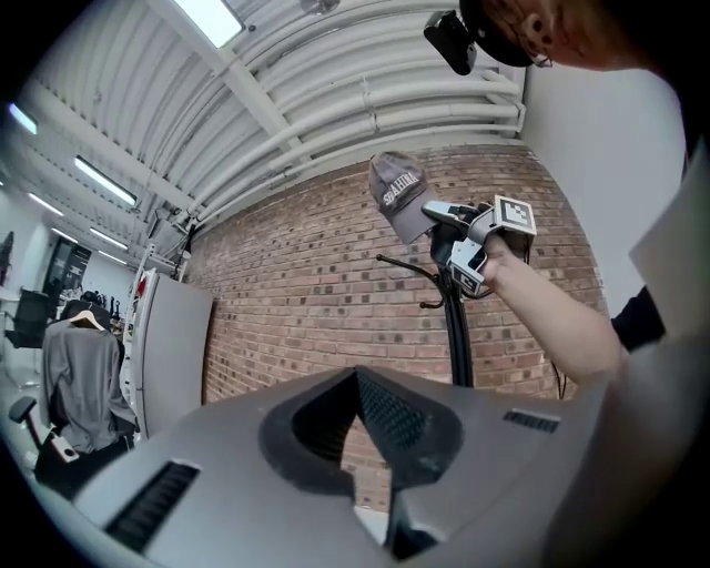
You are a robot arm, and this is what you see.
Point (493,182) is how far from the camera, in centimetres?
Around 76.7 centimetres.
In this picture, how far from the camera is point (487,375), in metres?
Its depth is about 0.526 metres.
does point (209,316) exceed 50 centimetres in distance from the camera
Yes.
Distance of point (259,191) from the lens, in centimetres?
That's 147.9 centimetres.
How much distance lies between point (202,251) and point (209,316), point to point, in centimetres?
Estimated: 129.7 centimetres.
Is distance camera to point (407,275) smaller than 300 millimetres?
No.
